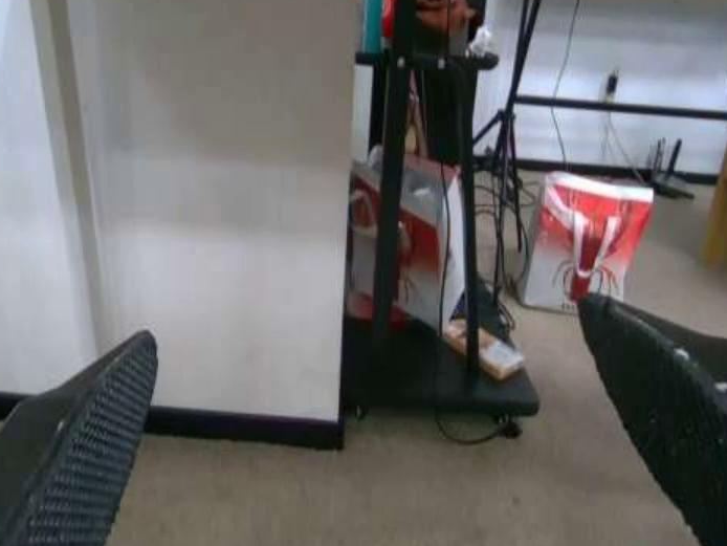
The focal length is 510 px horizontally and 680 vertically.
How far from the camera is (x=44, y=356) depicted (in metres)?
0.960

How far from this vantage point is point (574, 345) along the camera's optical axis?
58.44 inches

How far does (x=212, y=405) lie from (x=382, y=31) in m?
0.642

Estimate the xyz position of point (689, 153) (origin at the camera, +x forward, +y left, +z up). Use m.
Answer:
(3.069, -1.855, 0.509)

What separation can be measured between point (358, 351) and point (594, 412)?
1.862 feet

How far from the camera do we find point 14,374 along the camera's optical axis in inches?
38.10

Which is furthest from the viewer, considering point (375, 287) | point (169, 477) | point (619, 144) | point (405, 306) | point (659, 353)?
point (619, 144)

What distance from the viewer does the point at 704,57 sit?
9.727 feet

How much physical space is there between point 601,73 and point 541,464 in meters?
2.401

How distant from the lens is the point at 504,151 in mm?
1710

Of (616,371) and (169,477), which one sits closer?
(616,371)

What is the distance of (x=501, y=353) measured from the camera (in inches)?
47.08

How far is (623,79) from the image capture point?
2.986m

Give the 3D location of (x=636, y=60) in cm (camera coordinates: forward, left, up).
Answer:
(295.7, -150.2, 87.8)

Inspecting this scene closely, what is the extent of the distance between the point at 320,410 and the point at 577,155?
2520mm

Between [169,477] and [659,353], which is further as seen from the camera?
[169,477]

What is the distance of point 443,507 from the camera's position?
95.3 cm

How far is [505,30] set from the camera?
109.06 inches

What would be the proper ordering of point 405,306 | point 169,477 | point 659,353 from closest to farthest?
1. point 659,353
2. point 169,477
3. point 405,306

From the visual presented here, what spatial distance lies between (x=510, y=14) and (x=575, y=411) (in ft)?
6.453

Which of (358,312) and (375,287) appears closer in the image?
(375,287)

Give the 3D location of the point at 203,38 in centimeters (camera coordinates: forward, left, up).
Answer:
(79.2, 25.0, 27.6)

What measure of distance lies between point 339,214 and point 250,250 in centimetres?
16.7
